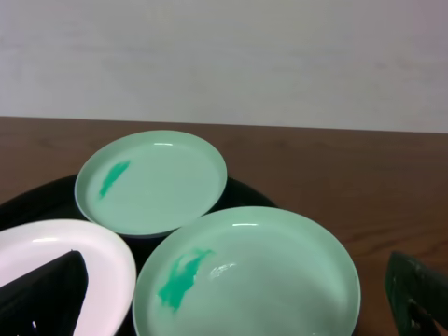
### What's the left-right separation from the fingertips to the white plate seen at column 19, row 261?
Left: 20.4 cm.

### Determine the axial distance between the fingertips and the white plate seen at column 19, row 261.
Approx. 15.2 cm.

